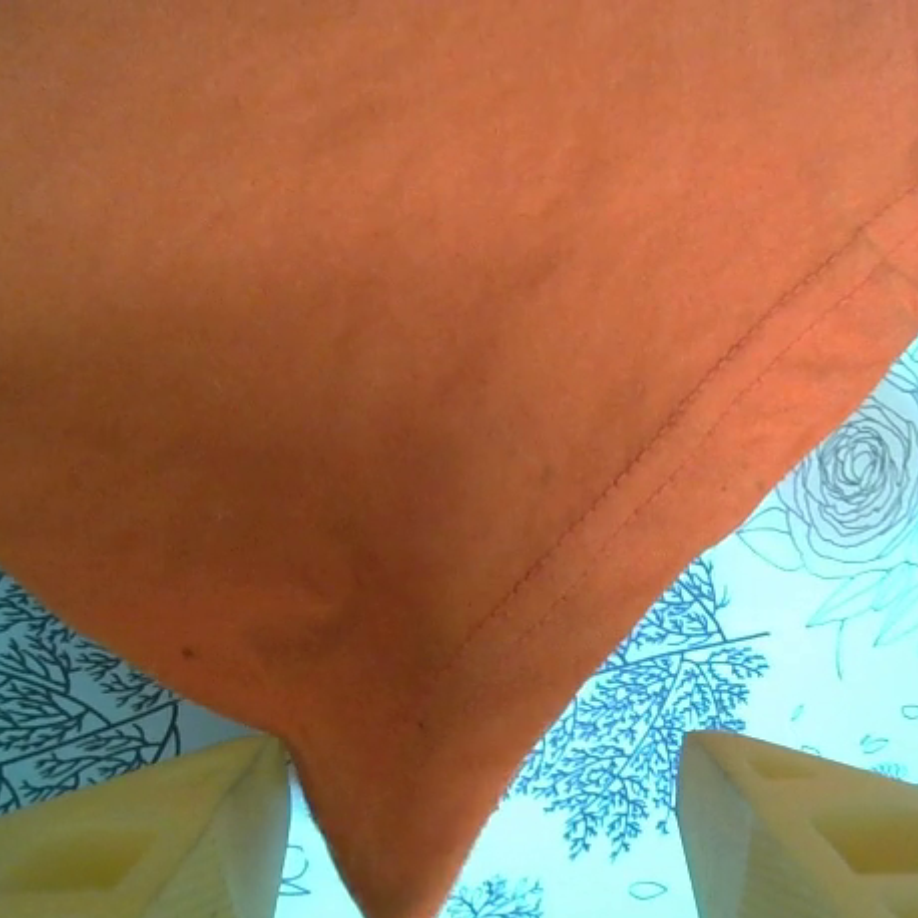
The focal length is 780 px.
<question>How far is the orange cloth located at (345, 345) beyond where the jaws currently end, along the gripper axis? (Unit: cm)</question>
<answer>3.5 centimeters</answer>
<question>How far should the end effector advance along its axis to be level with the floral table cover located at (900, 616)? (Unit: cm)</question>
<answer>5.4 centimeters</answer>
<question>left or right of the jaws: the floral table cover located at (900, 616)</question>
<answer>Right</answer>
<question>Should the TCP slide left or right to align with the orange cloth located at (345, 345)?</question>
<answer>Left</answer>
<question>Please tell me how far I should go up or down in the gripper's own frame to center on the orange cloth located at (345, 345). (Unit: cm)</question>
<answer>4.2 centimeters up</answer>
